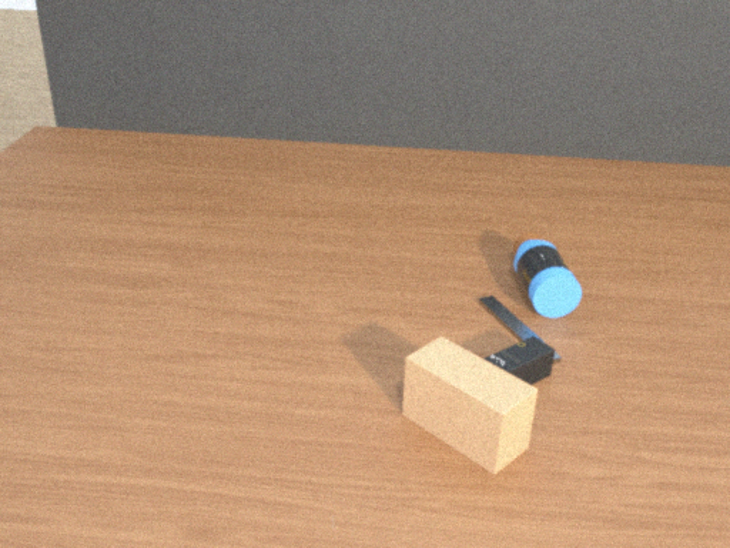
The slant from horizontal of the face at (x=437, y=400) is 90°.
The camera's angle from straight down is 60°.
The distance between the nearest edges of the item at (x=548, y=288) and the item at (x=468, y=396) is 14.5 centimeters.
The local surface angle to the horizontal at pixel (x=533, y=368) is 89°.
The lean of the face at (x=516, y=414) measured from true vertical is 1°.
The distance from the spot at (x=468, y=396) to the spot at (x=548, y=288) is 20.4 centimeters.
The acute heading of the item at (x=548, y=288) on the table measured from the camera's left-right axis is 84°.
